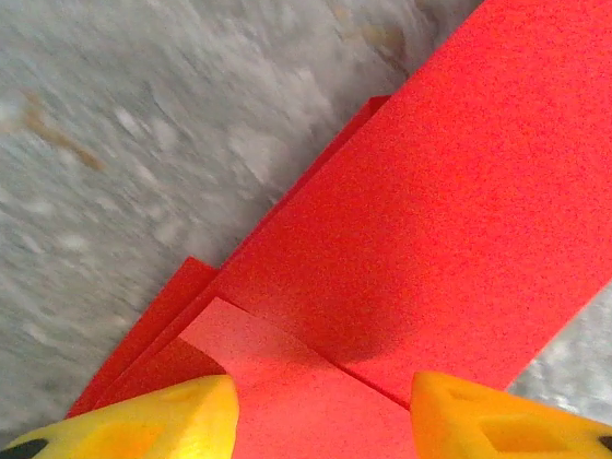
Relative to the camera, pixel column 244, row 353 sits at a depth of 8.7 centimetres.
Pixel column 536, row 293 and pixel column 244, row 353 are 7.1 centimetres apart.
In this photo, of pixel column 14, row 138 and pixel column 536, row 293, the more distant one is pixel column 536, row 293.
The vector from pixel column 19, row 306 to pixel column 188, row 410 has a length of 3.4 centimetres.
From the camera's viewpoint, the closer of pixel column 19, row 306 and pixel column 595, row 198 is pixel column 19, row 306.
Relative to the camera, pixel column 222, row 91 sits at a depth of 7.5 centimetres.
